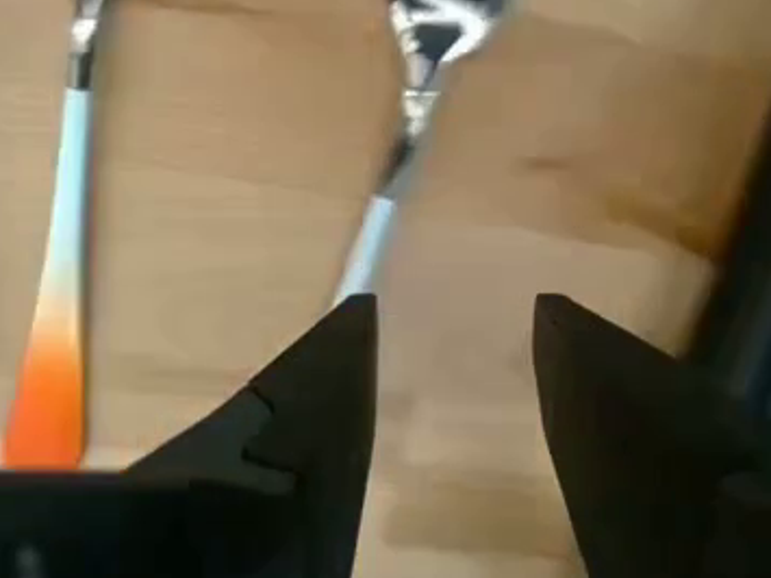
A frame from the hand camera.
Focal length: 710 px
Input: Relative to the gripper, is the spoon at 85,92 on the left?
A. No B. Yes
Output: B. Yes
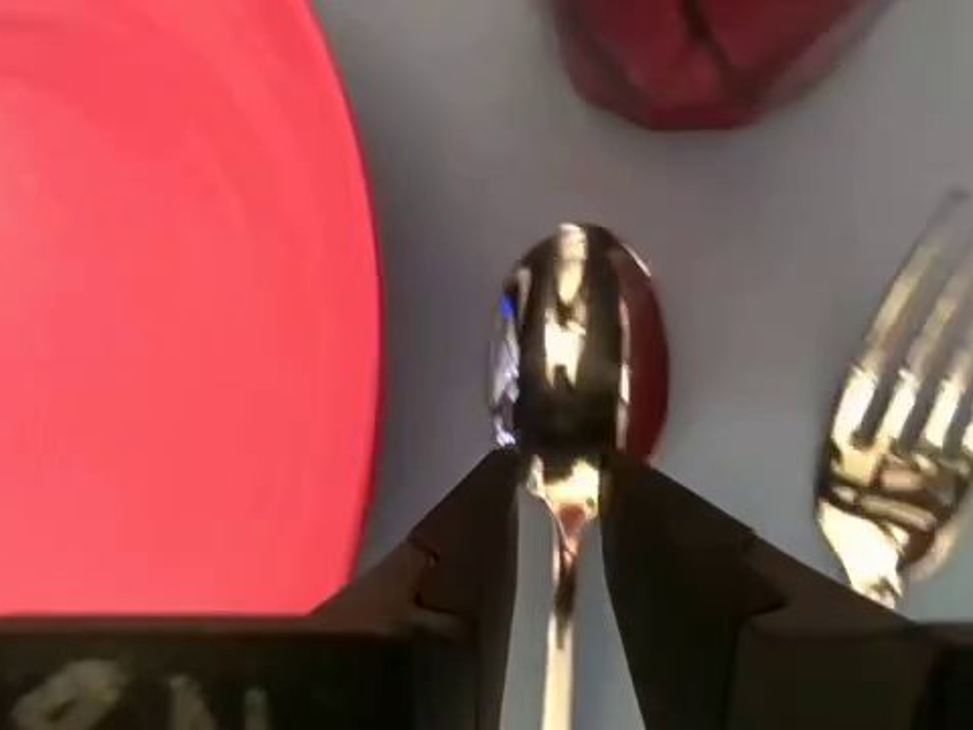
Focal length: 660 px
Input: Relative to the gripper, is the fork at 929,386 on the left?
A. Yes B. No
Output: B. No
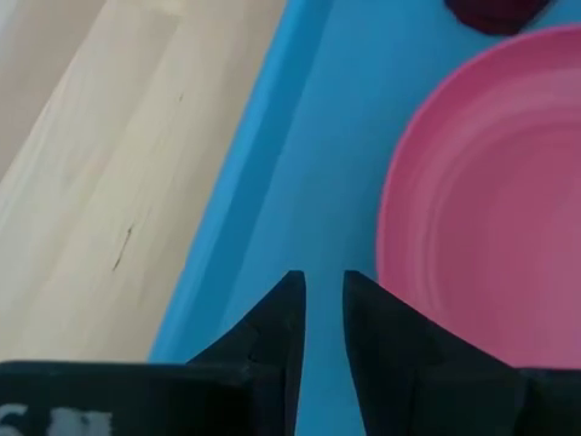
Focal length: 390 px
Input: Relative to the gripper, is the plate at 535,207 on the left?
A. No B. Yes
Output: A. No
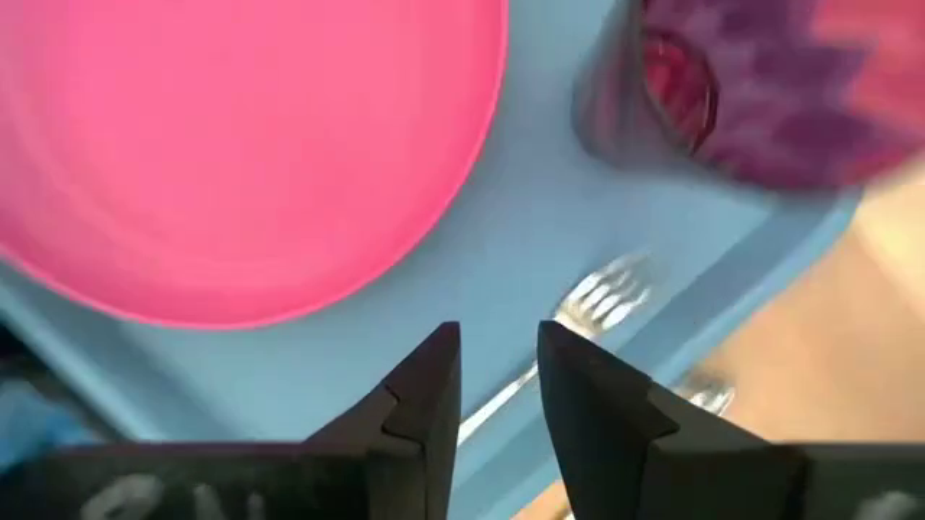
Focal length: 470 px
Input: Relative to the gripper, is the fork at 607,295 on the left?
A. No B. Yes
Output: A. No
